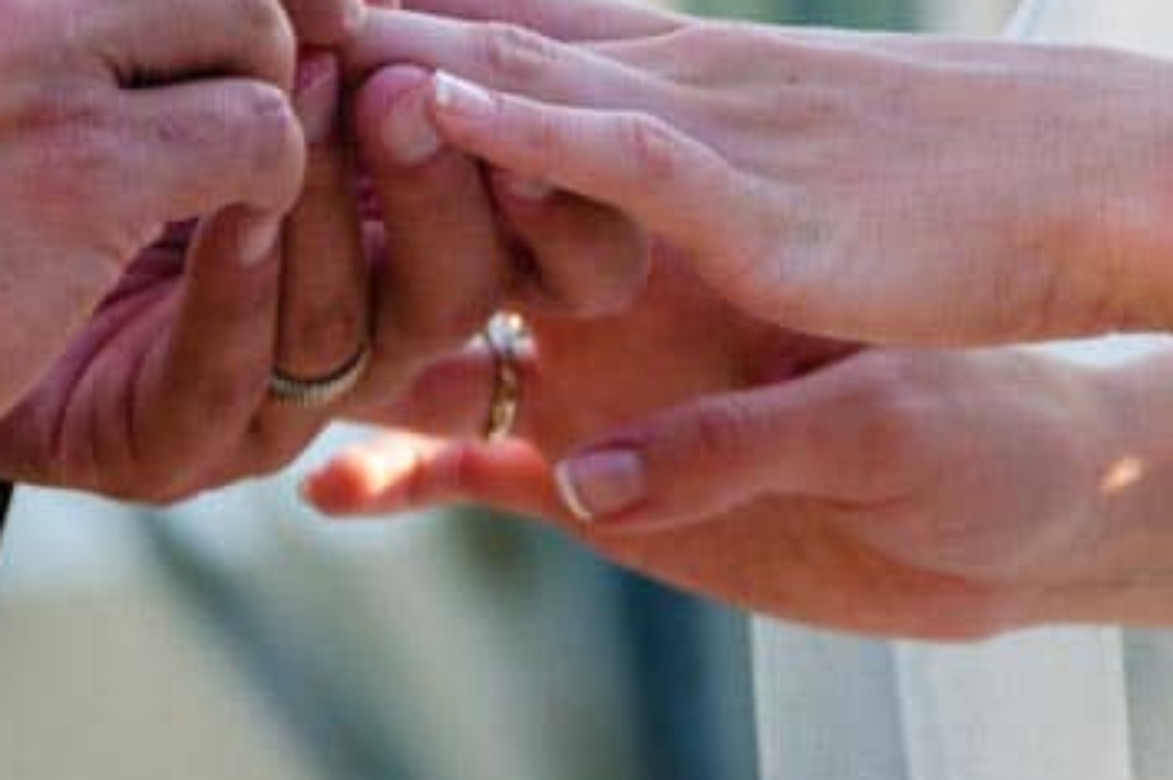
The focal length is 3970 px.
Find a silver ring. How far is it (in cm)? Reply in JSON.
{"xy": [503, 371], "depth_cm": 62.9}
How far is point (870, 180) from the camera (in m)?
0.53
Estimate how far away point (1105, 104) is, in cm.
53.2
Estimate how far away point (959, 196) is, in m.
0.53
